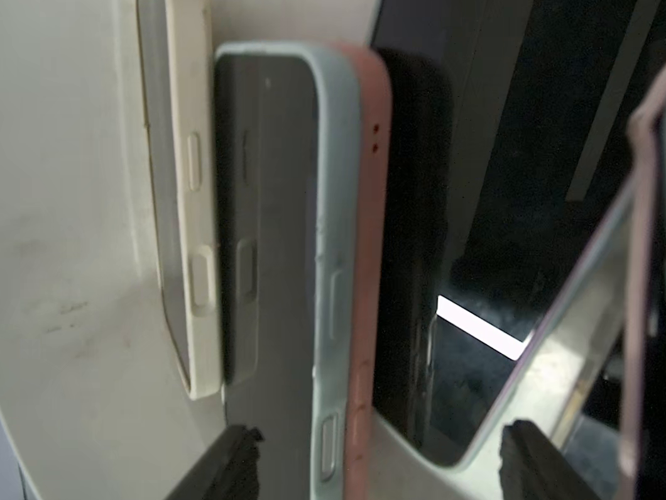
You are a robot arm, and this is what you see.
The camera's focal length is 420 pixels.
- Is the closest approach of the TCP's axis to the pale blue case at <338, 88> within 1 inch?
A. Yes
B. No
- B
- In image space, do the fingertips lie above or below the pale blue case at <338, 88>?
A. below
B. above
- A
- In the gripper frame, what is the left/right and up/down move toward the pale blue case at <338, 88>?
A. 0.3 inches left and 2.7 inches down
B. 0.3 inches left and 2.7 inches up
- B
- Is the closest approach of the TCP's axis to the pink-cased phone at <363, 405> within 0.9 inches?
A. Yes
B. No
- A
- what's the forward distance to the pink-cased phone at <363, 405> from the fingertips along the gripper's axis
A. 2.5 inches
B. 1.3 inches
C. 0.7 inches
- C
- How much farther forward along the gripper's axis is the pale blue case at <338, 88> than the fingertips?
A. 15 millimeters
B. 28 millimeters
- B
